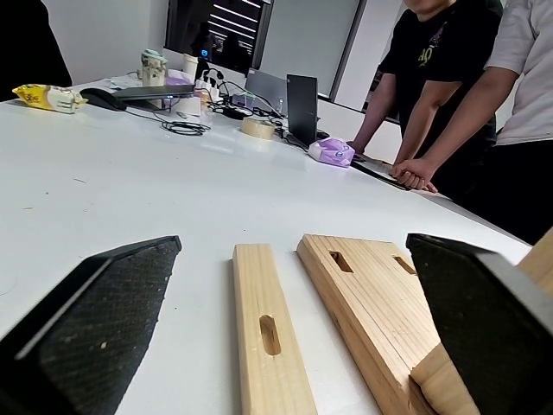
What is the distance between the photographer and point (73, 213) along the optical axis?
9.76 inches

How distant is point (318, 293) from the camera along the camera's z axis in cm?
24.5

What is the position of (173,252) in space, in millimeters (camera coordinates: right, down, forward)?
(-40, 10, 94)

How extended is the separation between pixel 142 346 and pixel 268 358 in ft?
0.30

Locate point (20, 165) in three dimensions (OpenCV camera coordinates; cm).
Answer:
(-30.2, -6.7, 29.6)

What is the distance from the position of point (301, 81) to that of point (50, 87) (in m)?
0.76

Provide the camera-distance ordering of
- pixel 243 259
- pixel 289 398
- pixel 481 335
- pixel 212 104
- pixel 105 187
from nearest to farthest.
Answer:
pixel 481 335
pixel 289 398
pixel 243 259
pixel 105 187
pixel 212 104

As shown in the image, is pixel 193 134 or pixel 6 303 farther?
pixel 193 134

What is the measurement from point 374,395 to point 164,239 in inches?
6.27

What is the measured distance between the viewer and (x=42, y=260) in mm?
190

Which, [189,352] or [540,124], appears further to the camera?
[540,124]

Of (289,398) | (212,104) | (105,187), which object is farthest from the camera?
(212,104)

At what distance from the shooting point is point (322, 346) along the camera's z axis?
0.630ft

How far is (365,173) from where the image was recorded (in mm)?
868

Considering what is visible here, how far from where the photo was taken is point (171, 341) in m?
0.16

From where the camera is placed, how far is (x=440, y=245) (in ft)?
0.25

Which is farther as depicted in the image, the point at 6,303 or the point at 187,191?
the point at 187,191

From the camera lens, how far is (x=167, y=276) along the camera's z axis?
0.292 ft

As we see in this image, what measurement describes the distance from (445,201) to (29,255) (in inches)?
36.93

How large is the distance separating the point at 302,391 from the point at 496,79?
0.97 m

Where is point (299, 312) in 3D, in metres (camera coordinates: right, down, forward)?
(0.012, 0.073, 0.217)

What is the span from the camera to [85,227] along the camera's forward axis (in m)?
0.23

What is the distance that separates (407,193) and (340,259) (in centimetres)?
60.4
